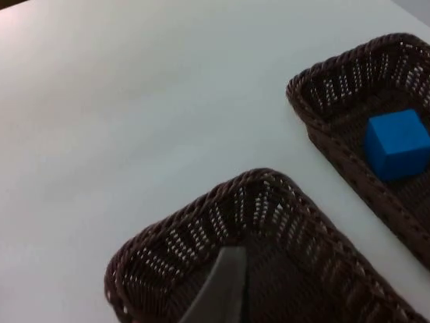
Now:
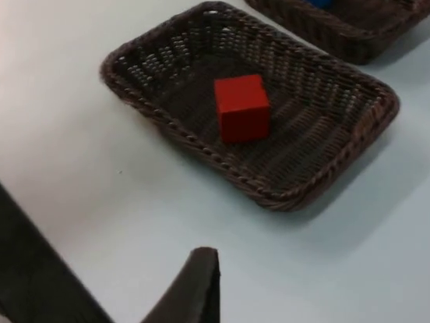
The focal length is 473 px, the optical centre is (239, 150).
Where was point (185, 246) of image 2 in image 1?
out of view
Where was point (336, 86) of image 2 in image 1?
out of view
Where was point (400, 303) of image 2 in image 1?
out of view
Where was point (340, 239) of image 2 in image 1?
out of view
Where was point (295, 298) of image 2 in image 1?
out of view
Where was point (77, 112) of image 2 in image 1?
[76, 294]
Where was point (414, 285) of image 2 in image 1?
out of view
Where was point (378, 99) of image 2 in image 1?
out of view
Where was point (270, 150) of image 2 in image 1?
out of view
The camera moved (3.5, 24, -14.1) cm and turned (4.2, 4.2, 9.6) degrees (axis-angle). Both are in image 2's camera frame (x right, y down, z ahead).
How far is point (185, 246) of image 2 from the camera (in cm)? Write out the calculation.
In image 1: out of view, so can't triangulate
Estimated depth ≈ 44.5 cm
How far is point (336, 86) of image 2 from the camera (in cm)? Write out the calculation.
In image 1: out of view, so can't triangulate
Estimated depth ≈ 51.8 cm
